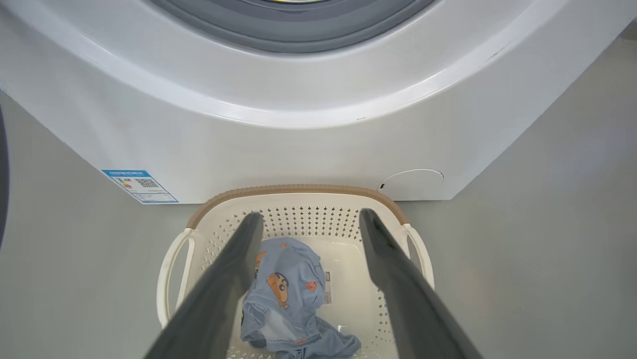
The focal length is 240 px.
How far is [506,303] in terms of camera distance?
39.6 centimetres

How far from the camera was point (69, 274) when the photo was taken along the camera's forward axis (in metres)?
0.391

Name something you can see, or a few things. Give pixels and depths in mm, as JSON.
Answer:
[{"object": "clothes", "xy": [286, 293], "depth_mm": 325}, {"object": "basket", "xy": [299, 189], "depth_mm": 349}]

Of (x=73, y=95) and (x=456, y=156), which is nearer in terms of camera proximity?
(x=73, y=95)

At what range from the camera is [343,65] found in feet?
0.778

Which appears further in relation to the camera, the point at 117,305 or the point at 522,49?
the point at 117,305

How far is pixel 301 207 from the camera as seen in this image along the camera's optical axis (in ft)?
1.241

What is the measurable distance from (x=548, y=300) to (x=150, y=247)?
70.1cm

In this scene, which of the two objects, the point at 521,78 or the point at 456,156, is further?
the point at 456,156

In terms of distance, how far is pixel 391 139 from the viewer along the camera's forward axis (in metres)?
0.307

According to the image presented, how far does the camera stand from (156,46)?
0.208m

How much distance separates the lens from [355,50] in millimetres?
222

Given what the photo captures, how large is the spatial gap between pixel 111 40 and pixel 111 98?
0.058 metres

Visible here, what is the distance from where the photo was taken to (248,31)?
0.224m

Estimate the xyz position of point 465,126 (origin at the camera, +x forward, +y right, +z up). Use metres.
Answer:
(0.293, 0.176, 0.057)

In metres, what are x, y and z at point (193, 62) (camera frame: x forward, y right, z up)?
(0.224, -0.119, 0.105)

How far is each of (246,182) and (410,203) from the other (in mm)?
316

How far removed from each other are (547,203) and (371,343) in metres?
0.473
